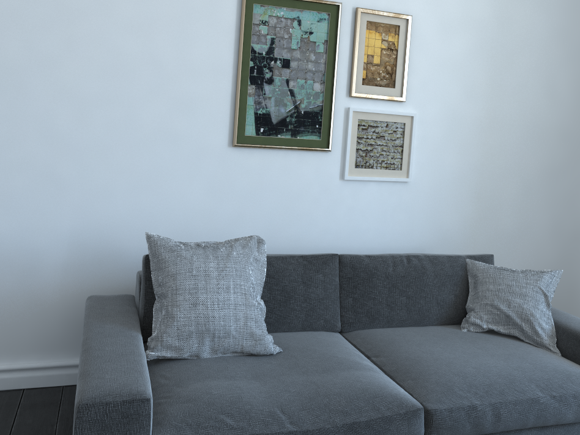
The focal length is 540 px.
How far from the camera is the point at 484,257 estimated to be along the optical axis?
3.00 meters

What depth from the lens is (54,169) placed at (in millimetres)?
2547

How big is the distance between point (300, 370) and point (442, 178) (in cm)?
162

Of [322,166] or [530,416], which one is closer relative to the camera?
[530,416]

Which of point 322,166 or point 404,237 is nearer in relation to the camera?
point 322,166

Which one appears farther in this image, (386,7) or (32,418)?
(386,7)

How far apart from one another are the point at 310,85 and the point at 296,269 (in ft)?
3.30

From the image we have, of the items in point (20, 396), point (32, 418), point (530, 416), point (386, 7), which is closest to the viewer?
point (530, 416)

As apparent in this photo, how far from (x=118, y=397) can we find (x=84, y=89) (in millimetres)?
1506

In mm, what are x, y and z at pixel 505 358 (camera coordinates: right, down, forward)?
(935, 606, 2438)

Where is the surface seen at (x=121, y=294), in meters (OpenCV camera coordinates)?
(-0.80, 0.36, 2.60)

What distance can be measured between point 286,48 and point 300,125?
0.42 meters

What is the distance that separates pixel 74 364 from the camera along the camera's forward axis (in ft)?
8.91

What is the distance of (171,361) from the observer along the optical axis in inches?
85.5

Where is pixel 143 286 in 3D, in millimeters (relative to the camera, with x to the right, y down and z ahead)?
(-646, 302, 2415)

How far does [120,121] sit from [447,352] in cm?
186

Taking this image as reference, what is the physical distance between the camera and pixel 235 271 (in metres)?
2.29

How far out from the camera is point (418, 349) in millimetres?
2479

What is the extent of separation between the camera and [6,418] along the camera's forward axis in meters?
2.41

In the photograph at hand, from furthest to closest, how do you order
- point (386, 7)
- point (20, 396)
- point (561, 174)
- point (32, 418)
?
point (561, 174) > point (386, 7) > point (20, 396) > point (32, 418)

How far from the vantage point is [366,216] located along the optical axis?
313 centimetres

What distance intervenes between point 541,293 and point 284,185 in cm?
139

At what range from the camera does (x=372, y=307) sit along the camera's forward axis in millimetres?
2730
